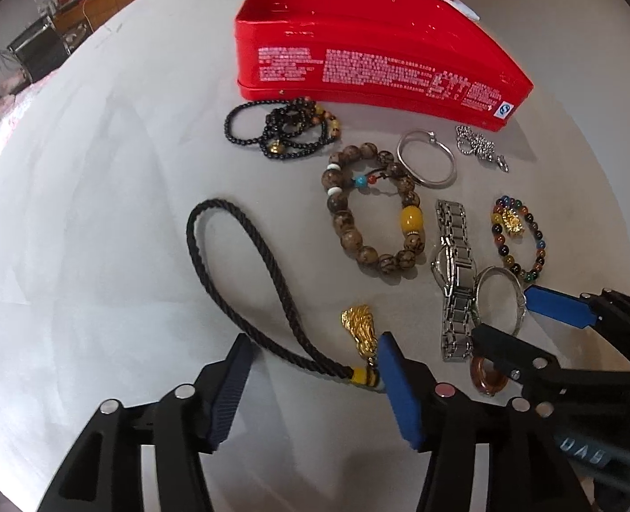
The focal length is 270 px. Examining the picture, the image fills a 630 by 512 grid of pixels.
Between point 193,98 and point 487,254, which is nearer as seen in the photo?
point 487,254

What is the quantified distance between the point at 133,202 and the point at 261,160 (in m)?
0.085

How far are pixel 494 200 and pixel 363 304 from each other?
0.444 ft

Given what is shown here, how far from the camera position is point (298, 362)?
0.118 m

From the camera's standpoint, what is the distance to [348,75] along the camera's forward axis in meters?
0.163

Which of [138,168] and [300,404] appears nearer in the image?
[300,404]

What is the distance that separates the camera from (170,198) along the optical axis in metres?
0.144

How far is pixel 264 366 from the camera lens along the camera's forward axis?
11.8 cm

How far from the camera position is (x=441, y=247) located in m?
0.149

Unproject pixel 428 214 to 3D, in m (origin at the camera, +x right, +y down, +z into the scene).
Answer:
(0.070, -0.026, 0.159)

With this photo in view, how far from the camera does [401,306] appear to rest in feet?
0.444

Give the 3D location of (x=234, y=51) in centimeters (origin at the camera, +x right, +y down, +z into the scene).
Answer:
(-7.9, -20.2, 20.5)

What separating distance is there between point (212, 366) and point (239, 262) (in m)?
0.059

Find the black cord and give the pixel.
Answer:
(243, 276)

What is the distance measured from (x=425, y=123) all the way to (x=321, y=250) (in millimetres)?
145

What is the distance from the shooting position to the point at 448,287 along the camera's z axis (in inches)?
5.48

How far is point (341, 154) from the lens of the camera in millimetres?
156

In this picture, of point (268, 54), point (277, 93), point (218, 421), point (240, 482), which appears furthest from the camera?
point (277, 93)
